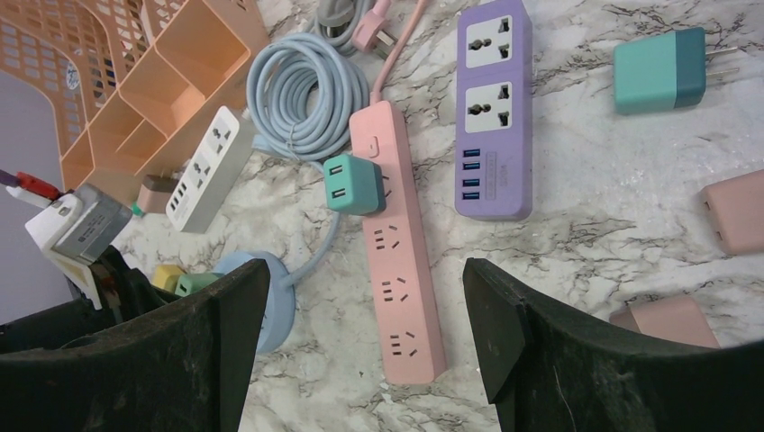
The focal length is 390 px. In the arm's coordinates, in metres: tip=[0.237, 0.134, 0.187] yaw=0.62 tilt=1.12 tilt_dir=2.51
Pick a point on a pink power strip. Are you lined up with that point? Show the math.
Pink power strip: pixel (394, 233)
Spot straight below the gripper: (497, 270)
Error right in the image ≈ -0.072 m
Error up in the image ≈ 0.030 m
Image right, in the arm's axes = (cos(yaw), sin(yaw)) = (cos(0.62), sin(0.62)) = (0.814, 0.581)
Image up, in the arm's axes = (-sin(yaw), cos(yaw)) = (-0.581, 0.814)
Move = error right · image right + error up · image up = -0.072 · (0.814, 0.581) + 0.030 · (-0.581, 0.814) = (-0.076, -0.017) m
Goal = tip + move = (0.237, 0.134) + (-0.076, -0.017) = (0.161, 0.117) m
Distance to move = √((-0.076)² + (-0.017)²) = 0.078 m
Lined up (within 0.02 m)? 0.078 ≥ 0.02, so no
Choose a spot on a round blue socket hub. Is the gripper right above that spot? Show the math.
Round blue socket hub: pixel (279, 308)
Spot straight below the gripper: (497, 270)
Error right in the image ≈ -0.205 m
Error up in the image ≈ -0.034 m
Image right, in the arm's axes = (cos(yaw), sin(yaw)) = (cos(0.62), sin(0.62)) = (0.814, 0.581)
Image up, in the arm's axes = (-sin(yaw), cos(yaw)) = (-0.581, 0.814)
Move = error right · image right + error up · image up = -0.205 · (0.814, 0.581) + (-0.034) · (-0.581, 0.814) = (-0.147, -0.147) m
Goal = tip + move = (0.237, 0.134) + (-0.147, -0.147) = (0.090, -0.013) m
Distance to move = √((-0.147)² + (-0.147)²) = 0.208 m
Lined up (within 0.02 m)? 0.208 ≥ 0.02, so no
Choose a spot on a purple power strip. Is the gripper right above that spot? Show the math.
Purple power strip: pixel (495, 58)
Spot straight below the gripper: (497, 270)
Error right in the image ≈ 0.016 m
Error up in the image ≈ 0.150 m
Image right, in the arm's axes = (cos(yaw), sin(yaw)) = (cos(0.62), sin(0.62)) = (0.814, 0.581)
Image up, in the arm's axes = (-sin(yaw), cos(yaw)) = (-0.581, 0.814)
Move = error right · image right + error up · image up = 0.016 · (0.814, 0.581) + 0.150 · (-0.581, 0.814) = (-0.074, 0.131) m
Goal = tip + move = (0.237, 0.134) + (-0.074, 0.131) = (0.163, 0.265) m
Distance to move = √((-0.074)² + 0.131²) = 0.150 m
Lined up (within 0.02 m)? 0.150 ≥ 0.02, so no
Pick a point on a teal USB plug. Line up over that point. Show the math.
Teal USB plug: pixel (661, 76)
Spot straight below the gripper: (497, 270)
Error right in the image ≈ 0.112 m
Error up in the image ≈ 0.112 m
Image right, in the arm's axes = (cos(yaw), sin(yaw)) = (cos(0.62), sin(0.62)) = (0.814, 0.581)
Image up, in the arm's axes = (-sin(yaw), cos(yaw)) = (-0.581, 0.814)
Move = error right · image right + error up · image up = 0.112 · (0.814, 0.581) + 0.112 · (-0.581, 0.814) = (0.026, 0.156) m
Goal = tip + move = (0.237, 0.134) + (0.026, 0.156) = (0.263, 0.290) m
Distance to move = √(0.026² + 0.156²) = 0.158 m
Lined up to begin with (within 0.02 m)? 0.158 ≥ 0.02, so no
